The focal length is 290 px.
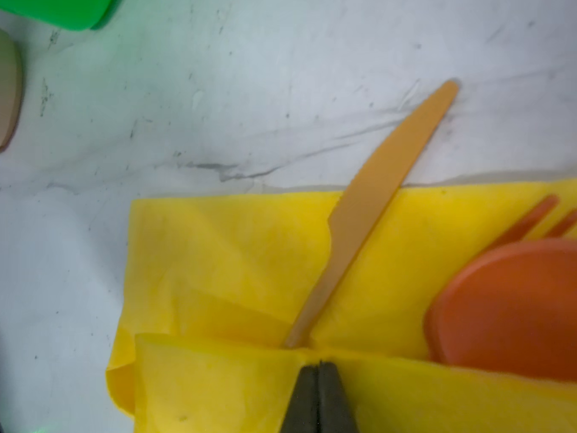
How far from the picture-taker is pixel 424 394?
0.071m

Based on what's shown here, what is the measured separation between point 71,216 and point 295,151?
17.7cm

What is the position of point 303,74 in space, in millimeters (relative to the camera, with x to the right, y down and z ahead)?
(6, -50, 108)

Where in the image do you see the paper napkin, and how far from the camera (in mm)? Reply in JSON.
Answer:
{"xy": [464, 415], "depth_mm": 66}

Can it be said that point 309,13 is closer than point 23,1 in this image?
Yes

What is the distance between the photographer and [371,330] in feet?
0.285

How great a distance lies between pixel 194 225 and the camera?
0.433 ft

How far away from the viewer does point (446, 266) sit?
0.076 m

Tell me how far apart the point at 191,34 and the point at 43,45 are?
0.181 metres

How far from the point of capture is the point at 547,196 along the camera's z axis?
0.215ft

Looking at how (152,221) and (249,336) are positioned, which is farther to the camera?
(152,221)

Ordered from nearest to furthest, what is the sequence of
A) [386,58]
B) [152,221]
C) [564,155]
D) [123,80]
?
[564,155]
[386,58]
[152,221]
[123,80]

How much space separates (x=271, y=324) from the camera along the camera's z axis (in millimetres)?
107

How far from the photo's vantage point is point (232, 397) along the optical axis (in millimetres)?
102

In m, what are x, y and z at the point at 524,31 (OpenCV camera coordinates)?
(0.063, -0.047, 0.071)

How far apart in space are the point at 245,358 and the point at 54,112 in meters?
0.233

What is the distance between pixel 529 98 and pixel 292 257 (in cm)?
8.3

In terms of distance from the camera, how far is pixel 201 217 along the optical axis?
0.426 feet
